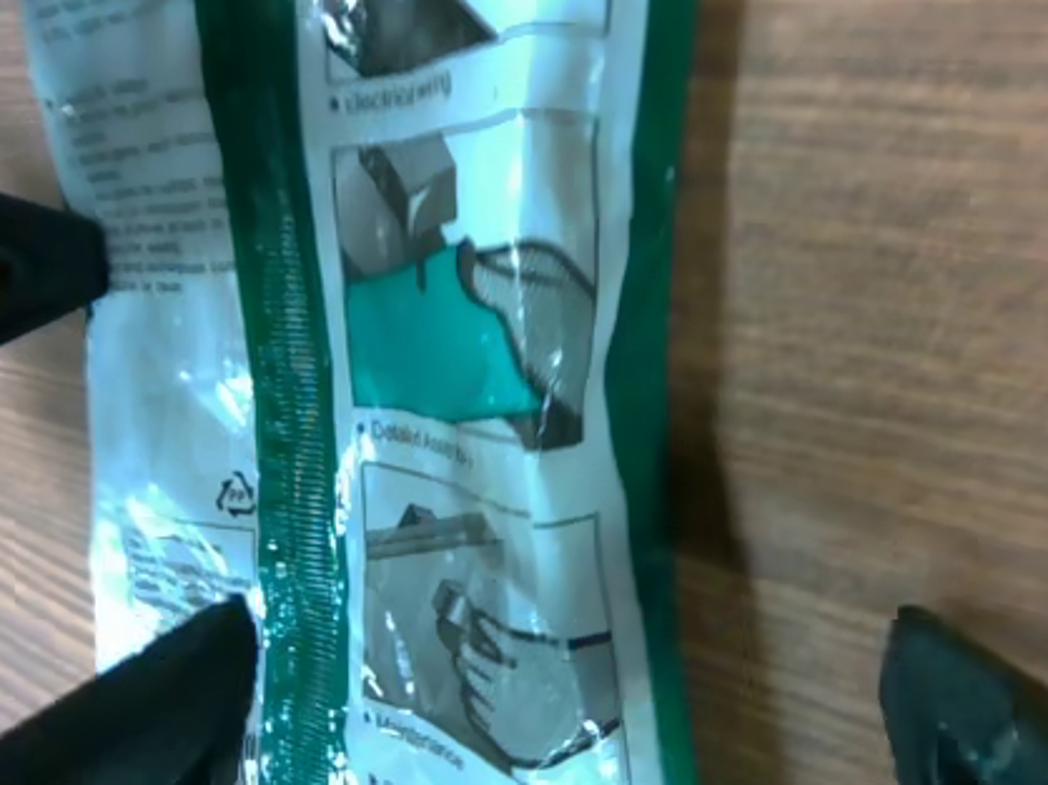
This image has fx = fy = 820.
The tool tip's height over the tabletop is 2.7 centimetres.
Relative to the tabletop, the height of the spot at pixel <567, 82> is 2.0 centimetres.
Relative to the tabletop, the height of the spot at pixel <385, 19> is 2.1 centimetres.
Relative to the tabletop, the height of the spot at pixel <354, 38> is 2.0 centimetres.
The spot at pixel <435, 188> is 2.2 centimetres above the tabletop.
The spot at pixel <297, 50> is 1.7 centimetres above the tabletop.
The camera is 10.4 centimetres above the tabletop.
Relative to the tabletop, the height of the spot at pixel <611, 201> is 1.7 centimetres.
